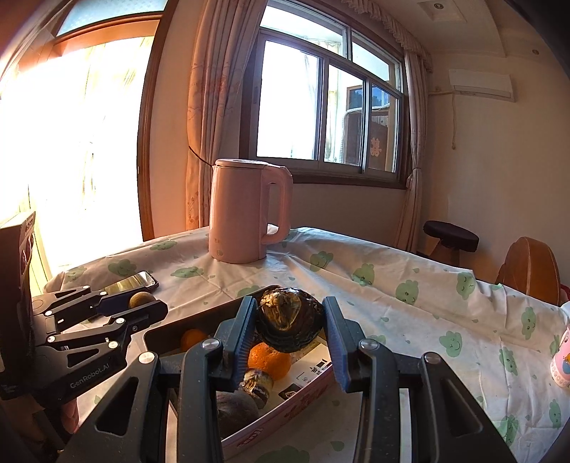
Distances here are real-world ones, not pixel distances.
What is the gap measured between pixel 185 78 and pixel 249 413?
1.228 meters

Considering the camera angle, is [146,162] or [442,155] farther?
[442,155]

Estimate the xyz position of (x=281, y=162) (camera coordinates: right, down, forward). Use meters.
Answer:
(-0.039, -0.523, 1.319)

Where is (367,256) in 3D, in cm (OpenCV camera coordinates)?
(16.1, 2.3, 41.9)

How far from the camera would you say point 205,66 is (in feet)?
2.369

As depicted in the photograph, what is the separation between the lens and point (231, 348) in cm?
7.5

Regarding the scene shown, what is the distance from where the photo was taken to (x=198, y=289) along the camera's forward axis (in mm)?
356

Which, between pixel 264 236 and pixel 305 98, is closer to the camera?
pixel 264 236

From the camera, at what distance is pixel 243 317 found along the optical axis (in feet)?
0.319

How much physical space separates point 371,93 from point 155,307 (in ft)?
6.942

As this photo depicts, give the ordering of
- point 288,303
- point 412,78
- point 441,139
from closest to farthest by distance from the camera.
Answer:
point 288,303 → point 412,78 → point 441,139

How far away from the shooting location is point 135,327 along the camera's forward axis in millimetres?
126

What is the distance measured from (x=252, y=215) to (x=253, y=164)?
0.105 metres

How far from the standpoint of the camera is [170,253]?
44.6cm

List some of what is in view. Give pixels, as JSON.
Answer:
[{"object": "small pink cup", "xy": [561, 360]}]

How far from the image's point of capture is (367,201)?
5.788ft

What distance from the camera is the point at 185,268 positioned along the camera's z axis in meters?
0.420

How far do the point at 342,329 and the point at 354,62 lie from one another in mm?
2011
